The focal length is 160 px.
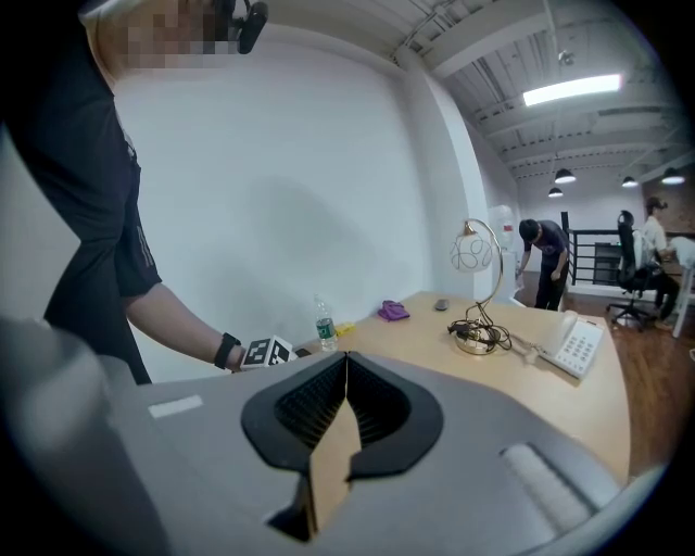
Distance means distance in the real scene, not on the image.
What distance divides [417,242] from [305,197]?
0.743 meters

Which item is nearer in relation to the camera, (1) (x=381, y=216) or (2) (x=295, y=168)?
(2) (x=295, y=168)

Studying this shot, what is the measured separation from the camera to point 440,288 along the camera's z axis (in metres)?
1.194

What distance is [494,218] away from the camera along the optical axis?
127.2 centimetres

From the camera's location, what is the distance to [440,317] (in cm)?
67.2

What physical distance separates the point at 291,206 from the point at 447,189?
3.406 feet

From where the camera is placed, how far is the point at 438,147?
91.8 centimetres

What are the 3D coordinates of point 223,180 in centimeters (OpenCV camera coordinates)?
(-46.7, -34.5, 47.4)

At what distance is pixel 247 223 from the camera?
1.763 ft

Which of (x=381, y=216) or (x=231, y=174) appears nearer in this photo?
(x=231, y=174)

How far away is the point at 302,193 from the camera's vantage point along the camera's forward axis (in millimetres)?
636

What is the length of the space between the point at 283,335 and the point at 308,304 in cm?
16.5

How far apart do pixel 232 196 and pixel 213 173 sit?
4.97 inches

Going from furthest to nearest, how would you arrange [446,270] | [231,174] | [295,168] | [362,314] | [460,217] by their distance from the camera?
[446,270] > [460,217] > [362,314] > [295,168] > [231,174]

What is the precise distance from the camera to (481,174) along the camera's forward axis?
1785mm

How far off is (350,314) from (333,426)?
20.33 inches

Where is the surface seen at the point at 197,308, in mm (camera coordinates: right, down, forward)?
(-545, 127, 459)

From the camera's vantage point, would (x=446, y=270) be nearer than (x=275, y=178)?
No

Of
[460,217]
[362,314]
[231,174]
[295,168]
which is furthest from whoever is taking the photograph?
[460,217]

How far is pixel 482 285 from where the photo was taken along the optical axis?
1107 mm

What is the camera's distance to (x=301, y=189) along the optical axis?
631mm

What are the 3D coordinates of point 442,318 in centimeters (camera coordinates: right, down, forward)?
(41.5, 20.0, 65.8)

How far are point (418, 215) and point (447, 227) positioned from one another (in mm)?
248
